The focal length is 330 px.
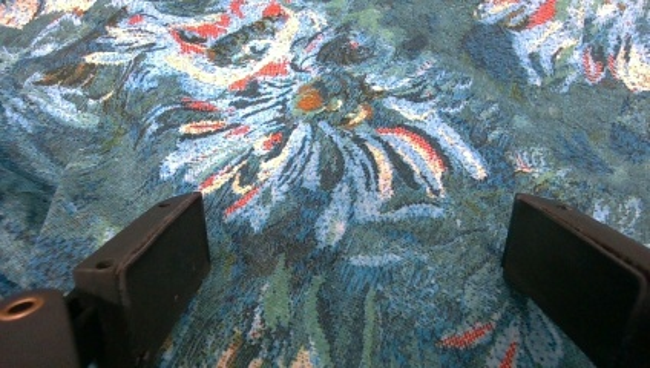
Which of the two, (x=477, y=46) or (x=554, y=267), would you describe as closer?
(x=554, y=267)

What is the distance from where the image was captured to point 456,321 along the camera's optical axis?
84 mm

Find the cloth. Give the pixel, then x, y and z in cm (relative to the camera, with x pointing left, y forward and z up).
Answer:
(322, 138), at (0.0, 10.9, 1.5)

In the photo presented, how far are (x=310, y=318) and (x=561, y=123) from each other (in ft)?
0.337

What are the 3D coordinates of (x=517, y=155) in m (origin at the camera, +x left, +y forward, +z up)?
(-0.062, 0.105, 0.009)

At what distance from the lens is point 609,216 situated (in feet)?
0.320

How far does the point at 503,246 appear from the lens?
0.308 feet

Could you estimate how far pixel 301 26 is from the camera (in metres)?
0.142

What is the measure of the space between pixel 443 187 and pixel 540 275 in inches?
1.41

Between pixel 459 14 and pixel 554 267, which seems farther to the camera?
pixel 459 14

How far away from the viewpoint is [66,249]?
0.088 meters

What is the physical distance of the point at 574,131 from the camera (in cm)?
10.9

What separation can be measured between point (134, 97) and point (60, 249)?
0.206ft

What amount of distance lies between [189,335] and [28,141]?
9.6 centimetres

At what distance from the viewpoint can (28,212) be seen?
10.0cm

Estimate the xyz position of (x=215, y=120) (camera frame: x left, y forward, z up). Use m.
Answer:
(0.038, 0.118, 0.023)

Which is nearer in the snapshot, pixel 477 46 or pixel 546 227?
pixel 546 227

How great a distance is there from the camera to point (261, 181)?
0.103 metres
